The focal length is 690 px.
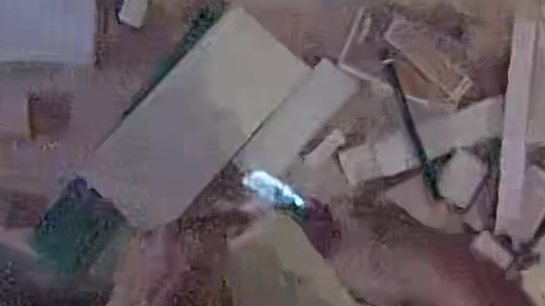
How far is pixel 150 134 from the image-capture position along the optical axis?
0.571m

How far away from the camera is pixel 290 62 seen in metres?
0.596

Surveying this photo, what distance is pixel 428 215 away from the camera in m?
0.577

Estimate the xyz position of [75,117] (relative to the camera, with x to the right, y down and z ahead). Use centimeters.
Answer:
(-16.6, -3.0, 56.4)

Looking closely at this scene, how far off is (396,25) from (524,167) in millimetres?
157

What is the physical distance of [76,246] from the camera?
21.07 inches

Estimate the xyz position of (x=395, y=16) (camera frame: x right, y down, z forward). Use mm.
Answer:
(103, -117, 594)

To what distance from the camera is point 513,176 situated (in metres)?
0.591

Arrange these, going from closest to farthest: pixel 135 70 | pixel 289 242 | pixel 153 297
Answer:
1. pixel 153 297
2. pixel 289 242
3. pixel 135 70

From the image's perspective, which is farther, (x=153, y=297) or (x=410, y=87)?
(x=410, y=87)

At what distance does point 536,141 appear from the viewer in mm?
602

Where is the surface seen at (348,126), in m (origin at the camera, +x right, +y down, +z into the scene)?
(0.063, -0.023, 0.589)

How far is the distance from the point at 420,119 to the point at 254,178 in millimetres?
157

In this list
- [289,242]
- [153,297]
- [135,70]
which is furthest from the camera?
[135,70]

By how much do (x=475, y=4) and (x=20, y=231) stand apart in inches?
16.77

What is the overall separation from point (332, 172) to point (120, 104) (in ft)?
0.612

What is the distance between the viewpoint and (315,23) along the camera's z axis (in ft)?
1.954

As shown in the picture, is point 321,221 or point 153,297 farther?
point 321,221

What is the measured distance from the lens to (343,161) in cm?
58.5

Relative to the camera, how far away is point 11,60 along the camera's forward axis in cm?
56.1

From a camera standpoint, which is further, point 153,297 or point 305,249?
point 305,249

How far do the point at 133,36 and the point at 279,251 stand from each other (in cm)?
22.6

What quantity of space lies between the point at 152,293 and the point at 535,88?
0.371 metres
